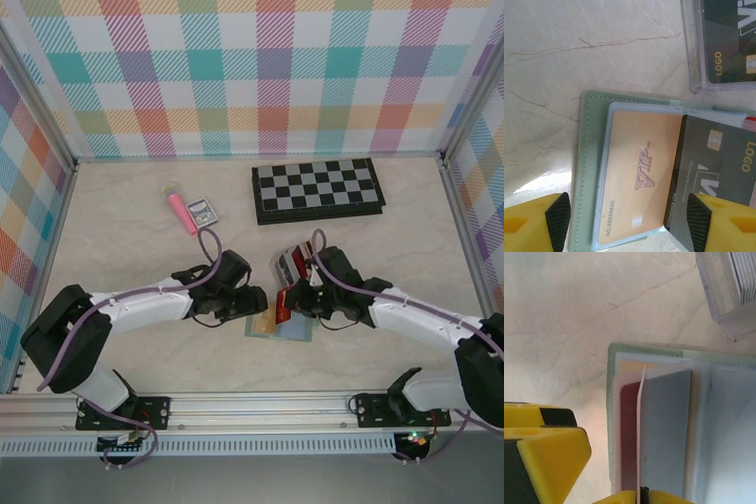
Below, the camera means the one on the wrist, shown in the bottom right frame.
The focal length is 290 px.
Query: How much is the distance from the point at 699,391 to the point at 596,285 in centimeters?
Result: about 10.2 cm
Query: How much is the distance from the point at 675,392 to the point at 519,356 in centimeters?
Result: about 20.9 cm
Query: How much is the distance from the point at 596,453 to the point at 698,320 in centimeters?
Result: about 13.3 cm
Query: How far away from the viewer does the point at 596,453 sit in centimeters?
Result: about 22.4 cm
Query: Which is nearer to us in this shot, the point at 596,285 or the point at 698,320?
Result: the point at 698,320
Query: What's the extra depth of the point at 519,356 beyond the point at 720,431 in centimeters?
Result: about 13.9 cm
